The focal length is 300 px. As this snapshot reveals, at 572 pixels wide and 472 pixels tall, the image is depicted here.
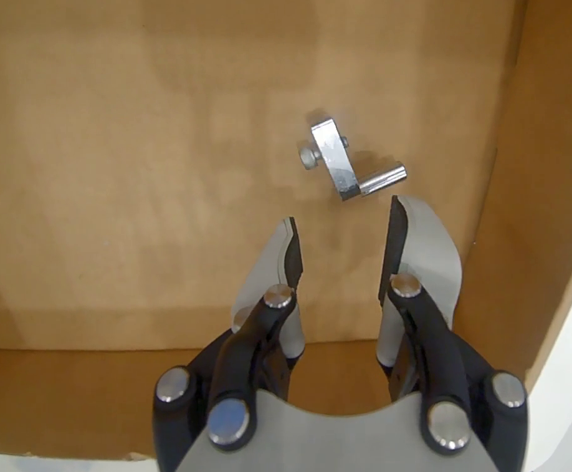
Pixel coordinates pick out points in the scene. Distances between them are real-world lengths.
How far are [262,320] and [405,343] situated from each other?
0.128 ft

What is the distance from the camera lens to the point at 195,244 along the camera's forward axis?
0.538 ft

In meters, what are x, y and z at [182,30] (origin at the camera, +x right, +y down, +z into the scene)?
(-0.042, -0.084, 0.121)

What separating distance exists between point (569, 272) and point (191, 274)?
0.573 ft

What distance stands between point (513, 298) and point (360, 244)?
0.078 metres

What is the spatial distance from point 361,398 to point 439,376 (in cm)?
11.4

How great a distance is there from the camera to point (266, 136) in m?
0.138

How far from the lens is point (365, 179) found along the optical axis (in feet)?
0.436

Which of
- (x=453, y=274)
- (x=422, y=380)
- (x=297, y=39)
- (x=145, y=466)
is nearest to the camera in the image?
(x=422, y=380)

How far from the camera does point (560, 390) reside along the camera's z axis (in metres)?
0.233

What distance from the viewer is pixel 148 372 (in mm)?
183

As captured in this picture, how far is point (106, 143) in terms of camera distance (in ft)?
0.467

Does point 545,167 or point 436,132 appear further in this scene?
point 436,132

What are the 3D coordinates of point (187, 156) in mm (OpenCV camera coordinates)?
(-44, -37, 144)

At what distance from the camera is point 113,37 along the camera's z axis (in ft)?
0.404

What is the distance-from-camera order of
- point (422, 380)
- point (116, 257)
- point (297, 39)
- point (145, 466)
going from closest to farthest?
1. point (422, 380)
2. point (297, 39)
3. point (116, 257)
4. point (145, 466)

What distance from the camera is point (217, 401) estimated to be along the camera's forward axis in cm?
6.7

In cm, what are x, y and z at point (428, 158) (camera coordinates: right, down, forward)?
(7.4, -4.0, 14.0)

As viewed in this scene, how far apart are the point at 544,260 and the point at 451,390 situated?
90 mm

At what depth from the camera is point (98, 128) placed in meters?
0.139

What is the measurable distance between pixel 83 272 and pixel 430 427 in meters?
0.180

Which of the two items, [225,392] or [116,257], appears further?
[116,257]

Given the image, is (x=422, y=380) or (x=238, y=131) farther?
(x=238, y=131)
